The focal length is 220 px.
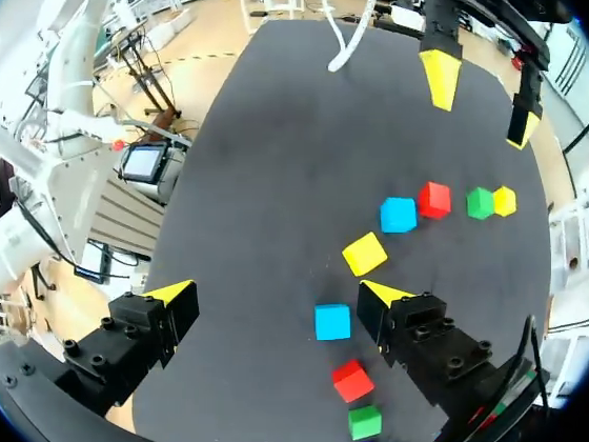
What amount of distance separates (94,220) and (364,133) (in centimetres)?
55.3

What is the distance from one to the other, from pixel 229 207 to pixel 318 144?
133 millimetres

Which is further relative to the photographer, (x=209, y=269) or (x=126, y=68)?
(x=126, y=68)

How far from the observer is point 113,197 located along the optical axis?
15.43 inches

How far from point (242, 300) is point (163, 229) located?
13.2cm

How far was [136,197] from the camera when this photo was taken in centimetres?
47.5

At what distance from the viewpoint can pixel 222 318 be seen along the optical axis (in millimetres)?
212

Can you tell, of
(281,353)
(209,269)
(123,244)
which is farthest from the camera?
(123,244)

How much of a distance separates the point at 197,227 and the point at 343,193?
173 mm

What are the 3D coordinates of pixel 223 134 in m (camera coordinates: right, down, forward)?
(-0.097, -0.119, 0.278)

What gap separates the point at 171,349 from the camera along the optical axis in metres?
0.070

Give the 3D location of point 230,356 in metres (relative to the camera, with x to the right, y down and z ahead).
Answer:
(-0.066, 0.147, 0.200)

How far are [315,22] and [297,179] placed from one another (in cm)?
43.6

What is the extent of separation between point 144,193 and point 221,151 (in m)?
0.736

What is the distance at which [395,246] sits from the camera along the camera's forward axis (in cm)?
22.6

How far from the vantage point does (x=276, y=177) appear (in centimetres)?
25.6

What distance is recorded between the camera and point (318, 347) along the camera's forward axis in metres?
0.201

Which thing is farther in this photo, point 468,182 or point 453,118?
point 453,118

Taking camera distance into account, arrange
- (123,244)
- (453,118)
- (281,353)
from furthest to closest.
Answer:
(123,244)
(453,118)
(281,353)

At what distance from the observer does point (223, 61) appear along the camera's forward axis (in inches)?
56.94

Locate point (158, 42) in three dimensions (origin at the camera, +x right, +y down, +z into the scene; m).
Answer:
(-1.563, -2.038, 1.564)

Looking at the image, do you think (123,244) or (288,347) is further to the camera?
(123,244)

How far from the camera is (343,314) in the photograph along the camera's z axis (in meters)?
0.182
